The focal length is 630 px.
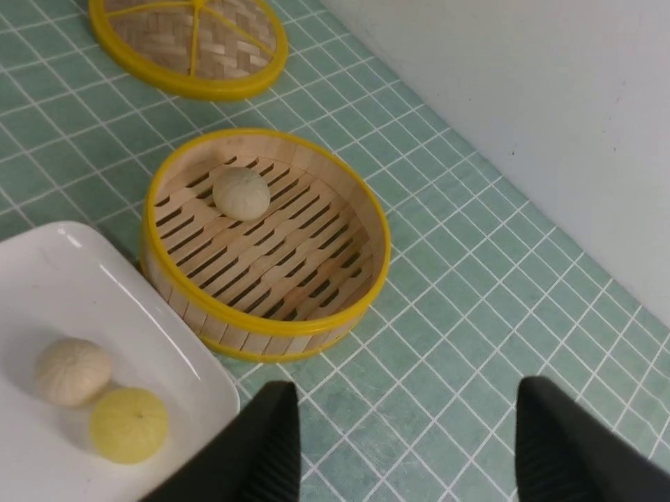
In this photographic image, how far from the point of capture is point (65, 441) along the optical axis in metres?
0.475

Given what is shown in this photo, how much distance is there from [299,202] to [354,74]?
28.8 centimetres

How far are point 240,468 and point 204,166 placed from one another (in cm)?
56.3

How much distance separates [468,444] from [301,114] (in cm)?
43.3

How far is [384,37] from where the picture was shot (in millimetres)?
866

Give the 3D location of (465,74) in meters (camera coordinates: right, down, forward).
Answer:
(0.166, -0.225, 0.802)

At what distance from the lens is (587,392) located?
673mm

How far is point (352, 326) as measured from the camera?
1.939ft

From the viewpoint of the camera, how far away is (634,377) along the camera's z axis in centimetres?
70.8

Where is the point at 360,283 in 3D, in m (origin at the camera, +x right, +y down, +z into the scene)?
(0.025, 0.031, 0.608)

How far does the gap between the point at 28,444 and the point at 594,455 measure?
47.2 cm

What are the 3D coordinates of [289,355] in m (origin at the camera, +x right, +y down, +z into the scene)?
(-0.040, 0.092, 0.561)

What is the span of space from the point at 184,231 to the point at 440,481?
321mm

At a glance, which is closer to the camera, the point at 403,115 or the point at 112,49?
the point at 112,49

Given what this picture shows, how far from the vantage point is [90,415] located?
1.611 feet

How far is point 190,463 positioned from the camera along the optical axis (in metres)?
0.088

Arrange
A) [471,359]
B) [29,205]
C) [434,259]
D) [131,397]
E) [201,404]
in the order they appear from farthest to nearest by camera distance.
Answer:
1. [434,259]
2. [471,359]
3. [29,205]
4. [201,404]
5. [131,397]

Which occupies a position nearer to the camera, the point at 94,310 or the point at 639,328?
the point at 94,310

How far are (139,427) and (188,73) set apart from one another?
418mm

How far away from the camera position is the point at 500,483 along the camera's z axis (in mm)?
576

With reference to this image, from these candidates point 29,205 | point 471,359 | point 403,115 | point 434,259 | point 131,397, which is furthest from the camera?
point 403,115

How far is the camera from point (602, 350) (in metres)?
0.718
